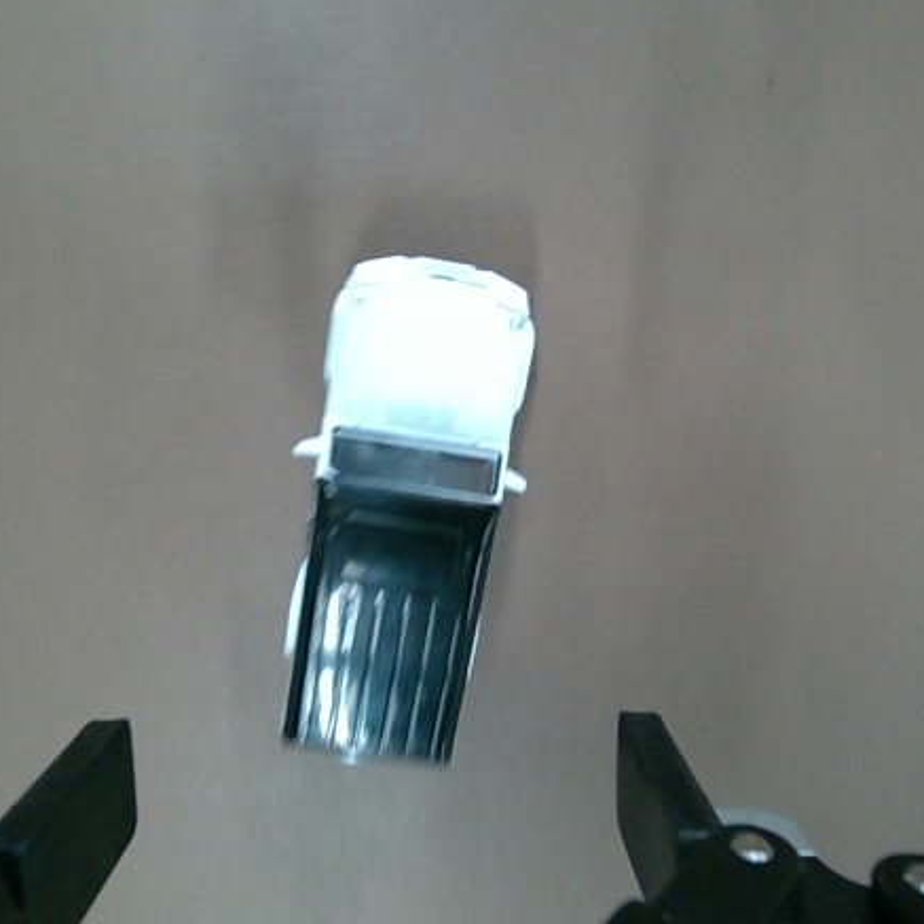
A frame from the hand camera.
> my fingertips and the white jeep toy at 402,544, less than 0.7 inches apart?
no
